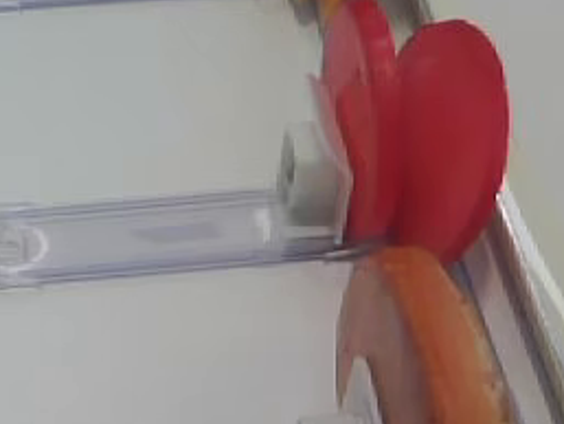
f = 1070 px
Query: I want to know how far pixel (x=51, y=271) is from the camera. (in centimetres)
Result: About 38.0cm from the camera.
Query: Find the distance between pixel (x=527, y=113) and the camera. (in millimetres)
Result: 447mm from the camera.
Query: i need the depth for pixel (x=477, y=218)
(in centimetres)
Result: Roughly 34.5cm.
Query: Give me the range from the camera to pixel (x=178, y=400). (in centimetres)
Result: The camera is 35.2cm from pixel (x=178, y=400).
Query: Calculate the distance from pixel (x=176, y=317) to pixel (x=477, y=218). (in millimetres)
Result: Estimated: 107mm.
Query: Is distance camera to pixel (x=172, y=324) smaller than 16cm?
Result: no
